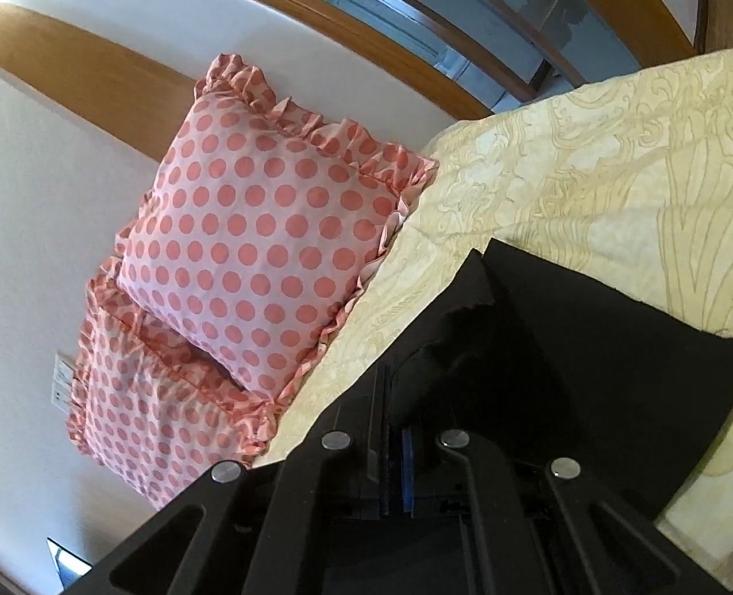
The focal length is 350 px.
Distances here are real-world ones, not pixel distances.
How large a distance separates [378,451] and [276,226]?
397 millimetres

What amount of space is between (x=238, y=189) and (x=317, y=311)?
19.7 cm

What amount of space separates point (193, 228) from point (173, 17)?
0.483 metres

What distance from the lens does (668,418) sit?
0.269 ft

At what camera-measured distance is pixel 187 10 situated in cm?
46.3

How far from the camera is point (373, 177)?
480mm

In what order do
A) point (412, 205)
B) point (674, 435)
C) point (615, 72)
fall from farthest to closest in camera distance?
1. point (615, 72)
2. point (412, 205)
3. point (674, 435)

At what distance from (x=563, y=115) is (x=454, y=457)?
0.844 feet

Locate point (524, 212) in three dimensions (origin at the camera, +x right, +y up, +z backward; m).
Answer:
(0.105, 0.056, -0.215)

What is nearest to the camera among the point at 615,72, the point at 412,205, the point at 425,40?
the point at 412,205

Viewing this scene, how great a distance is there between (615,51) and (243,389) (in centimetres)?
171.6

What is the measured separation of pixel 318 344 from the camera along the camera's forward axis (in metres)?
0.496

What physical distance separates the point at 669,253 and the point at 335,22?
678 millimetres

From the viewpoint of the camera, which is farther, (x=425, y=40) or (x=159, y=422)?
(x=425, y=40)

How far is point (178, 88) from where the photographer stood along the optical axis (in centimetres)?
50.1

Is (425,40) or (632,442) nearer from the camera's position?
(632,442)

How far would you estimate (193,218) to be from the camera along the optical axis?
448 millimetres

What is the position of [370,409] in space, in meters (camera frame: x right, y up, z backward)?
(0.001, -0.031, -0.095)

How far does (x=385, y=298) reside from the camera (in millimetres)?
361

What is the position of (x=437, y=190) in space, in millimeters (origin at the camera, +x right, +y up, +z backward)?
(77, 117, -371)

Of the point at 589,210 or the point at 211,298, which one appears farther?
the point at 211,298

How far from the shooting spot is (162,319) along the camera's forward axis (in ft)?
1.754

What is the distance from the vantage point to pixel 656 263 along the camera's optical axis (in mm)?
107
